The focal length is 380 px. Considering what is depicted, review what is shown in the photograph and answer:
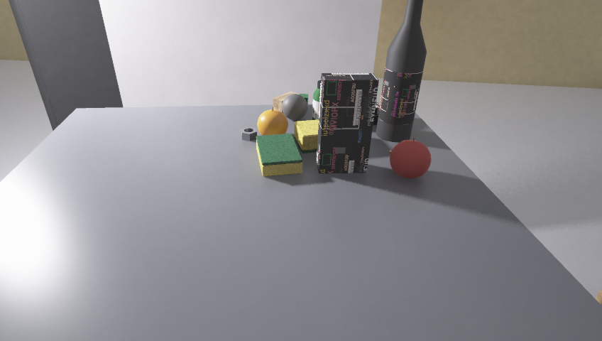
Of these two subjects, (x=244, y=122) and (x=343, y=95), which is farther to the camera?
(x=244, y=122)

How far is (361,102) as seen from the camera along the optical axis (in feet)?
2.08

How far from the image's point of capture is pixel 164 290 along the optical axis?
1.508ft

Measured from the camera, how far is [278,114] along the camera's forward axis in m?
0.79

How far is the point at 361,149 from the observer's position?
682 millimetres

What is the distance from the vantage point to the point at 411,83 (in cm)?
75.5

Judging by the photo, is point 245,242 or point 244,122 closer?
point 245,242

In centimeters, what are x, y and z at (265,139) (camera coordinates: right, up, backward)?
(-7.1, 6.1, -75.1)

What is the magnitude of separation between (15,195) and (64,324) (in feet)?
1.04

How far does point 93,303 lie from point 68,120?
1.936 feet

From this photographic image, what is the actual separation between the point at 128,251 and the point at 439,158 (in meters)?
0.58

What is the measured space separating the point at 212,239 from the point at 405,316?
276 mm

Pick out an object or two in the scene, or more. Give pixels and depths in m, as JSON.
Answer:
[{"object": "box", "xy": [346, 121], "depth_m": 0.651}, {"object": "ball", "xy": [294, 106], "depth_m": 0.869}, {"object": "sponge", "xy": [278, 155], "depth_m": 0.697}, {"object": "nut", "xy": [248, 133], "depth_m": 0.800}]

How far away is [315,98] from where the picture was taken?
33.84 inches

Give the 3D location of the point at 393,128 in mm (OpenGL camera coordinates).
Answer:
(196, 88, -807)

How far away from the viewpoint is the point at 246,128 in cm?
82.3

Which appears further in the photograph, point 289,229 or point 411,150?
point 411,150

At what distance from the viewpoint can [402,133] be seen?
2.663 feet
